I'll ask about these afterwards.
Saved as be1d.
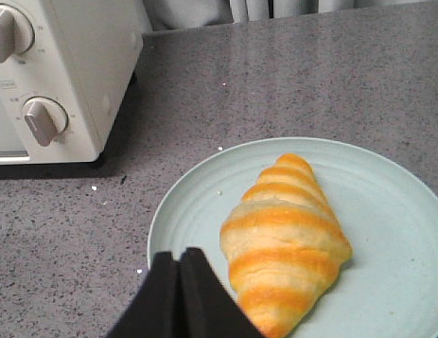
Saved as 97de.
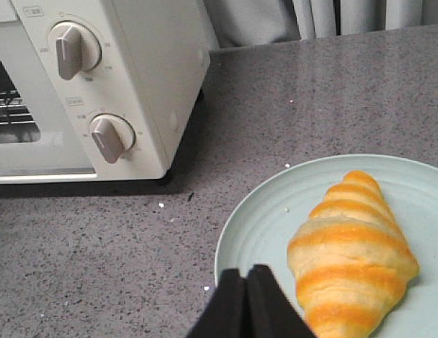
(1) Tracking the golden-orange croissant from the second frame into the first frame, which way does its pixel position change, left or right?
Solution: Left
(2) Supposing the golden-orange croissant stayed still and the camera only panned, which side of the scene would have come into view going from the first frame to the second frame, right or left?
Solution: Left
